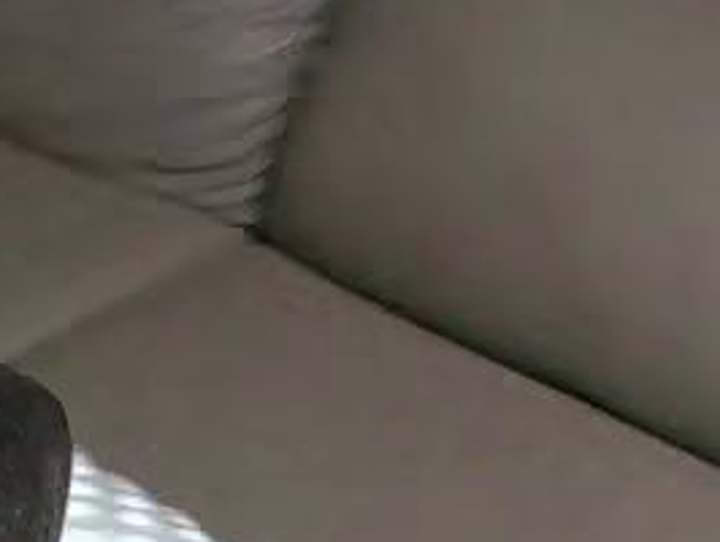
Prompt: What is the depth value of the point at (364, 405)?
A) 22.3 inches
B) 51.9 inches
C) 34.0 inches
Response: A

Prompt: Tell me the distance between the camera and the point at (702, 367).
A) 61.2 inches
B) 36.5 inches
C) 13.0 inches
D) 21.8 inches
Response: D

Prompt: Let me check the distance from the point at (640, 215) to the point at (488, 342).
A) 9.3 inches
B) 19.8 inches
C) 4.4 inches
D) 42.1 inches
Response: C

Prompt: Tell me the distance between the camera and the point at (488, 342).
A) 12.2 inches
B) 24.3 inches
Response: B

